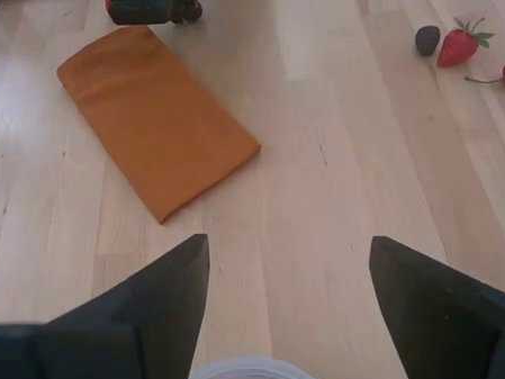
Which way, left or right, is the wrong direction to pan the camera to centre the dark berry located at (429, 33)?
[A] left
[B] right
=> A
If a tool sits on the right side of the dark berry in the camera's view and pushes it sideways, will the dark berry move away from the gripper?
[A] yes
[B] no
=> B
